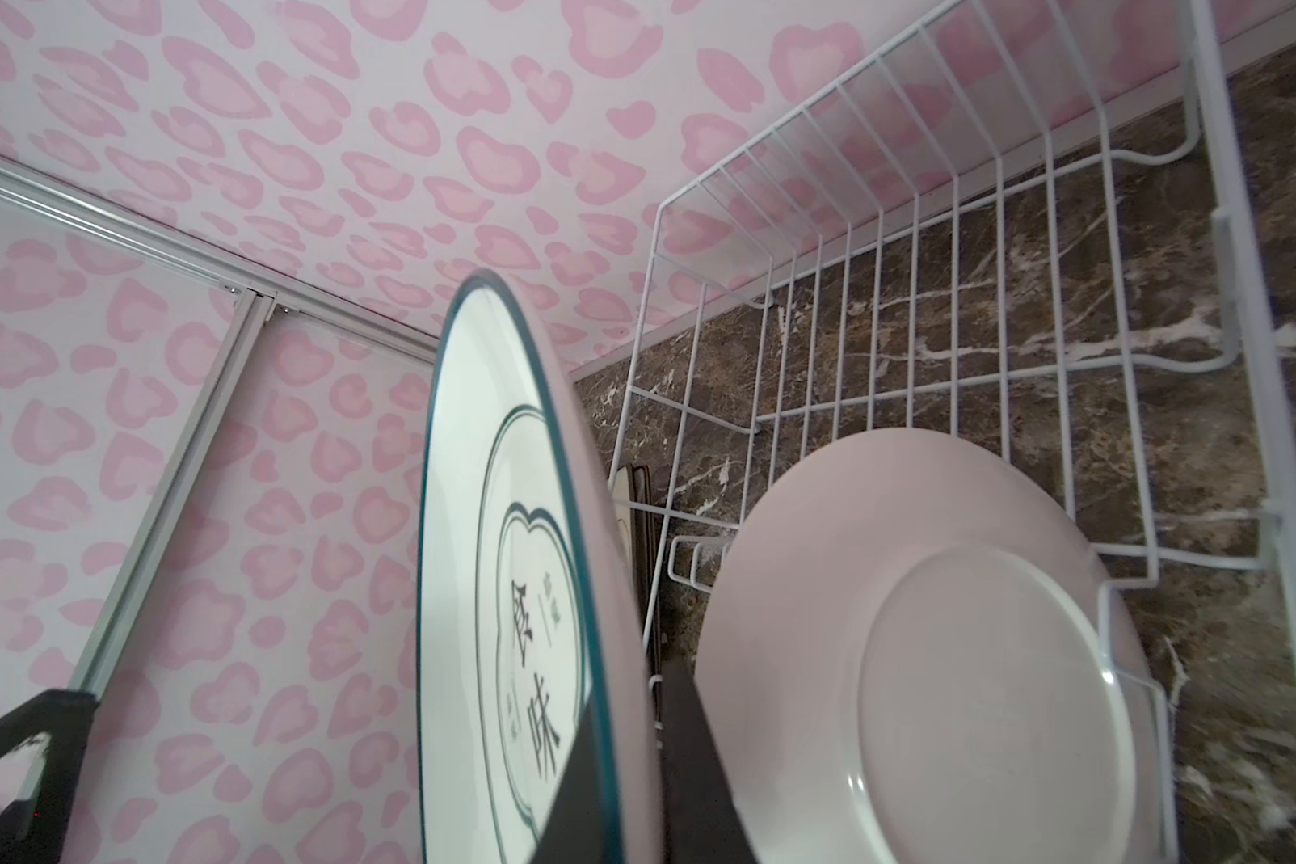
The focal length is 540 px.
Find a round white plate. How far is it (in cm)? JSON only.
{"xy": [929, 732], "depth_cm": 18.3}
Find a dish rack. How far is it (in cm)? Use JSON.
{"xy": [864, 176], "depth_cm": 41.0}
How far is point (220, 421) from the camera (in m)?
0.639
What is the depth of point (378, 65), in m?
0.407
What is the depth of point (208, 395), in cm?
63.9
